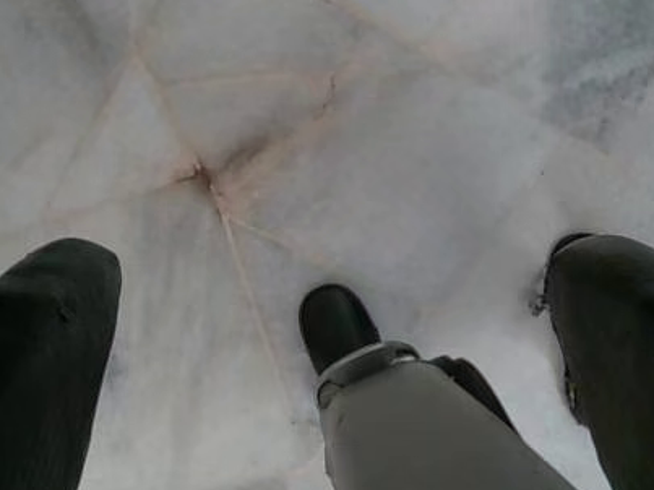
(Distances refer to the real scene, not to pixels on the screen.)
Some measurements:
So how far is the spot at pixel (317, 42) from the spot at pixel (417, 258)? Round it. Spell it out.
Twenty-three centimetres

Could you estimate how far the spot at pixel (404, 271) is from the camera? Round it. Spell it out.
Sixty-four centimetres

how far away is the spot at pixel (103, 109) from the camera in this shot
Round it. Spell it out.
Sixty-two centimetres

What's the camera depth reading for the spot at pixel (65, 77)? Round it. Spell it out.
Sixty-one centimetres

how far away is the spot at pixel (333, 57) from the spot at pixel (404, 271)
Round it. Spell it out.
Twenty-two centimetres

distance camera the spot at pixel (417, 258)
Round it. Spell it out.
Sixty-four centimetres

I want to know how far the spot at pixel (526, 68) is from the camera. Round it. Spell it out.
Sixty-four centimetres

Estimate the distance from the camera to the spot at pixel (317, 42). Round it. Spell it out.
Sixty-two centimetres

